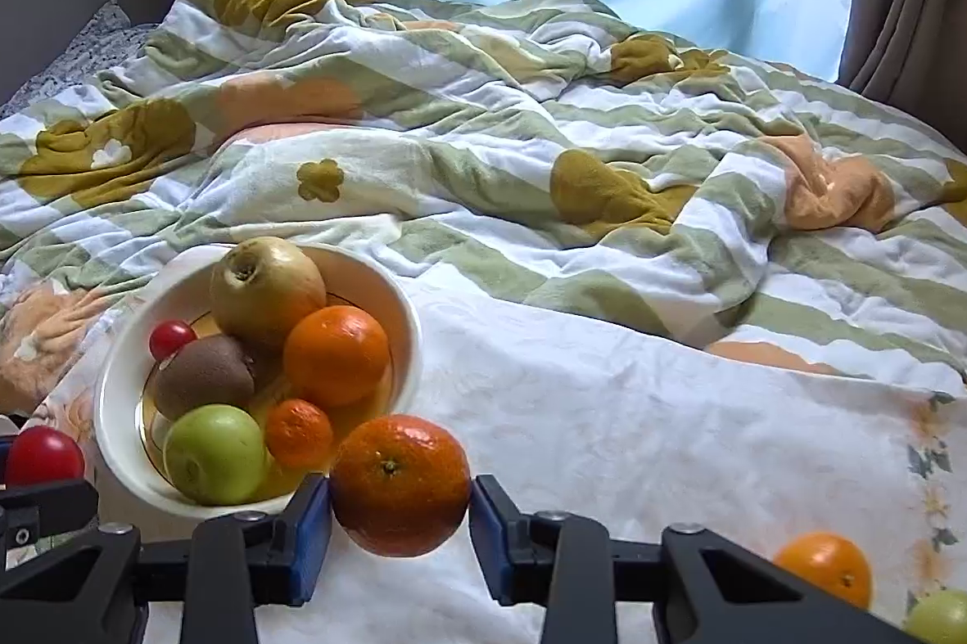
Operator: Which is wider in real life, the orange @ (399, 478) or the green apple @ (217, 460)?
Robot: green apple
Operator: In the image, is the cream bowl @ (176, 293) up or down from the green apple?
Robot: up
Operator: In the frame, is the cream bowl @ (176, 293) to the right or to the left of the orange @ (399, 478)?
Robot: left
Operator: quick one: in the image, would the cream bowl @ (176, 293) go down or up to get to the orange @ (399, 478)?
Robot: down
Operator: Seen from the camera, does the orange @ (399, 478) appear farther or closer than the cream bowl @ (176, 293)?
Robot: closer
Operator: In the camera view, which way is the green apple from the orange @ (399, 478): left or right?
Robot: left
Operator: To end up at the orange @ (399, 478), does the green apple have to move farther from the camera or closer to it?
Robot: closer
